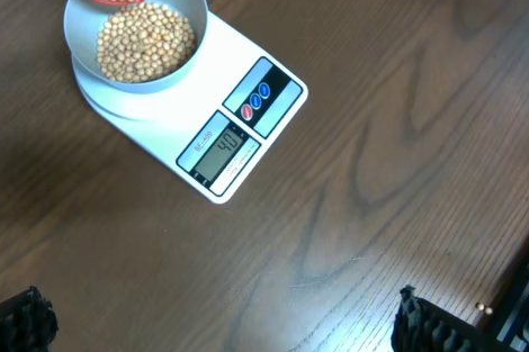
[request] Left of the end effector or right of it, where's the bowl at pixel <87, 14>?
[reply] Left
[request] Compute the distance along the gripper's forward axis from the finger tips to the bowl at pixel <87, 14>.
[reply] 11.2 inches
[request] After a 5.3 inches push forward along its pointing axis, is the end effector still shy of the scale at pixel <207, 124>?
[reply] Yep
[request] If the gripper were to line up with the scale, would it shift left or right?
[reply] Left
